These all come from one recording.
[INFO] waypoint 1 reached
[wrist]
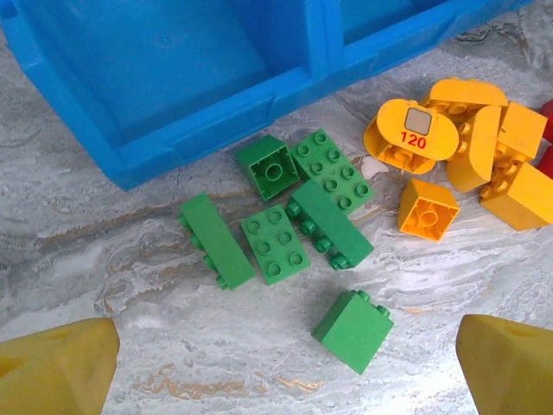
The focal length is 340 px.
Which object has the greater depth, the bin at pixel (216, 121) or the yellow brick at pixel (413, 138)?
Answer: yellow brick
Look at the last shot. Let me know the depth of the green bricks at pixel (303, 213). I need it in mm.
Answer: 231
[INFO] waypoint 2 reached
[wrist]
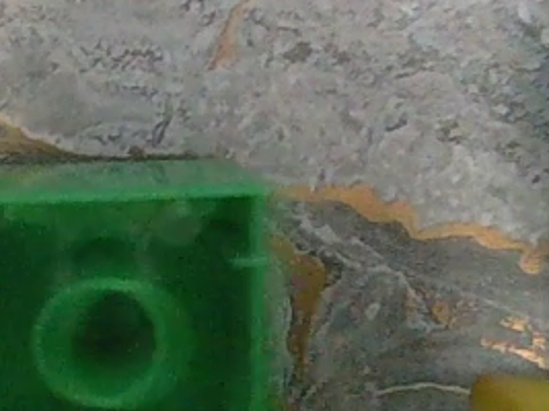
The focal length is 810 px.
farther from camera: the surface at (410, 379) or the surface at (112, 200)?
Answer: surface at (410, 379)
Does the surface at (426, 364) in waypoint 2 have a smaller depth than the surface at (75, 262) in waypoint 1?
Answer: yep
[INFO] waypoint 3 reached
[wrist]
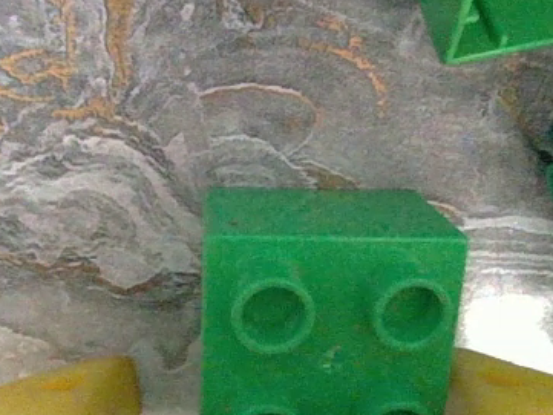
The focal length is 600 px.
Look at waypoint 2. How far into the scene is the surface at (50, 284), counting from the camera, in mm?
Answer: 79
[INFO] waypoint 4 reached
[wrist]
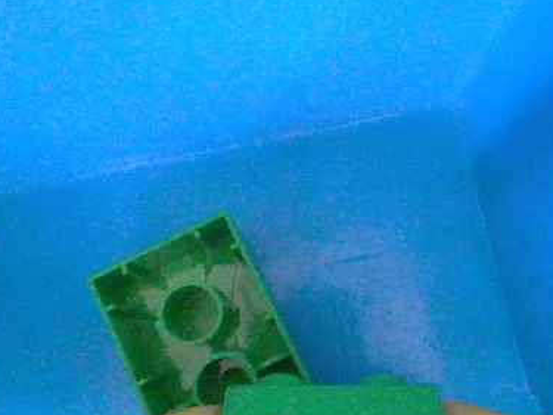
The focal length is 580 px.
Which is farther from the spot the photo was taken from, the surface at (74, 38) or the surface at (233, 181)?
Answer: surface at (233, 181)
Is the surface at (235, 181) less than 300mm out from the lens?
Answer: yep
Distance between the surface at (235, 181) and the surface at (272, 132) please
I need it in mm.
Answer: 15
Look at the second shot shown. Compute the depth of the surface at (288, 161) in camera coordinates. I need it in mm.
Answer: 102
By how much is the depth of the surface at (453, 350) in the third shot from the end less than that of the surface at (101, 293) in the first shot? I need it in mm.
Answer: 120
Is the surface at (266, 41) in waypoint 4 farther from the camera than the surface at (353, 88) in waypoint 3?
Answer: yep
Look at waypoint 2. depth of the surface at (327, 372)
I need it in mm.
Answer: 108
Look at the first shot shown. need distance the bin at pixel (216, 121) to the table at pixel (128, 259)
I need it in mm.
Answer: 116
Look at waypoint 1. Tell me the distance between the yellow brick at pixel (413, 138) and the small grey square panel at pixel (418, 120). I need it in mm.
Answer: 16
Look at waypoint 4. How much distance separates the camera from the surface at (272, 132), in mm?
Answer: 144
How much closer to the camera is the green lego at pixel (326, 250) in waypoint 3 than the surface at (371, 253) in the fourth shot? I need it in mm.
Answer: 66
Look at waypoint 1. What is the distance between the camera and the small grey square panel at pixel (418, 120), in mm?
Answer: 248
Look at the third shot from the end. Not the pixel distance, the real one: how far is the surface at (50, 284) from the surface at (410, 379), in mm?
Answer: 53
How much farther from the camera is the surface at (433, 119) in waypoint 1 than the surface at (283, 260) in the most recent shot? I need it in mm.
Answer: 109
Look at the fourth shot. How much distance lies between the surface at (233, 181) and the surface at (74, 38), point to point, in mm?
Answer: 52
